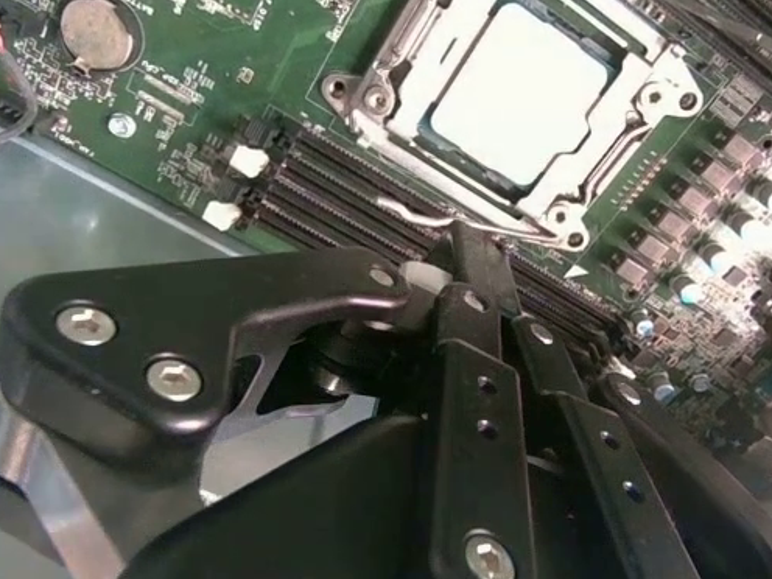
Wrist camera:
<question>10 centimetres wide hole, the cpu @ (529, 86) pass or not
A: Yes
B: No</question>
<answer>A: Yes</answer>
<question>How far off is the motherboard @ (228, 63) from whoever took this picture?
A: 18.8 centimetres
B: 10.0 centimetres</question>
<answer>A: 18.8 centimetres</answer>
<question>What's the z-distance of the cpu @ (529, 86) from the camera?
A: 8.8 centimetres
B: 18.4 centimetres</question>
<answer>B: 18.4 centimetres</answer>
